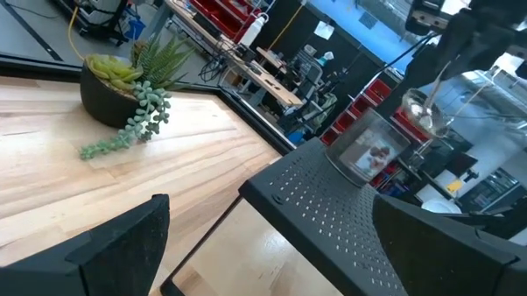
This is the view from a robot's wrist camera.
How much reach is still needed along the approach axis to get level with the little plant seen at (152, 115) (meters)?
0.276 m.
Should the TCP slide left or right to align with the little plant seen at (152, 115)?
Left.
